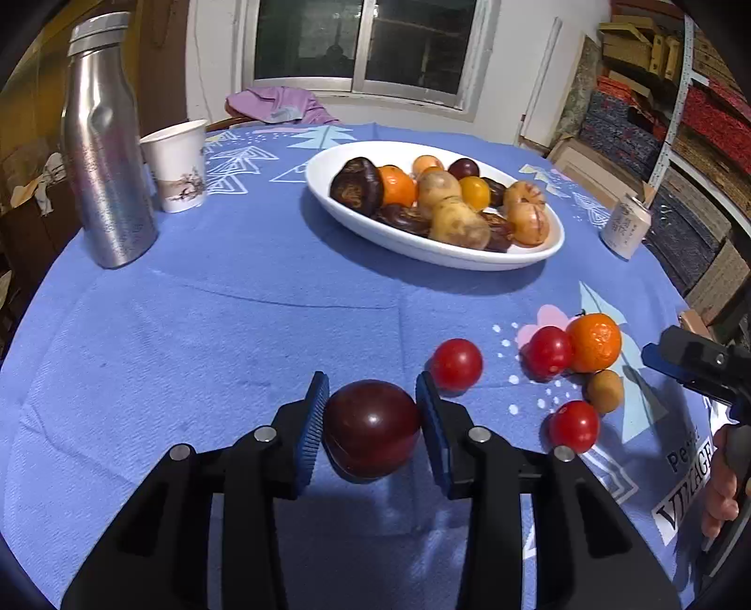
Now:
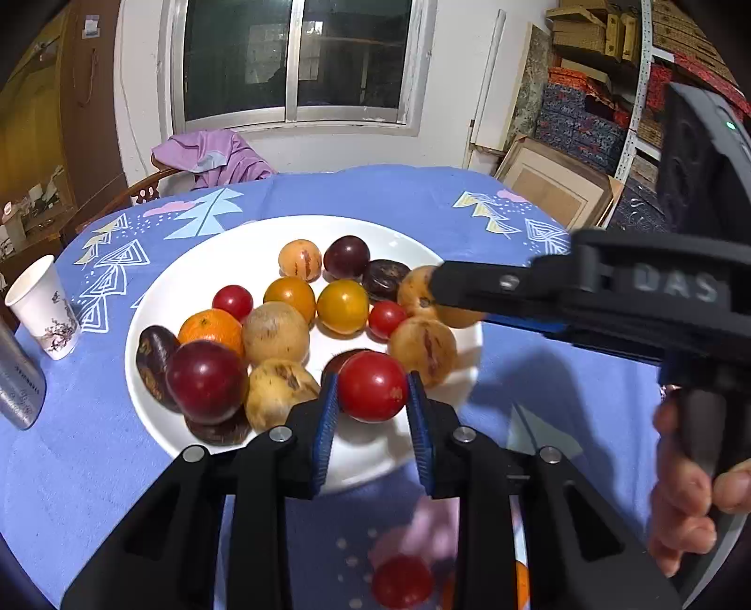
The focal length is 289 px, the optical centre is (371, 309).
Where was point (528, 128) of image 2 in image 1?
[574, 130]
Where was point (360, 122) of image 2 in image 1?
[421, 102]
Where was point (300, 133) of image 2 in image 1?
[366, 103]
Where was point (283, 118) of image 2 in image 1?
[350, 89]
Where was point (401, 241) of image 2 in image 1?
[496, 174]
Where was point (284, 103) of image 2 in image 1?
[352, 75]
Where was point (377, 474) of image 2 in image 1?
[529, 258]
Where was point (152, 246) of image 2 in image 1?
[275, 150]
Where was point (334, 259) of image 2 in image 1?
[456, 171]
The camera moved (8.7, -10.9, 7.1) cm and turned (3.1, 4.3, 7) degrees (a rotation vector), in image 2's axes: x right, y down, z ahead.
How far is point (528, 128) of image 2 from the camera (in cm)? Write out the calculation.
In image 1: (574, 130)
Lens distortion: too large to triangulate
Depth ≈ 116.9 cm
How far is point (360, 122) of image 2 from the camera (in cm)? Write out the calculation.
In image 1: (421, 102)
Lens distortion: too large to triangulate
Depth ≈ 114.6 cm
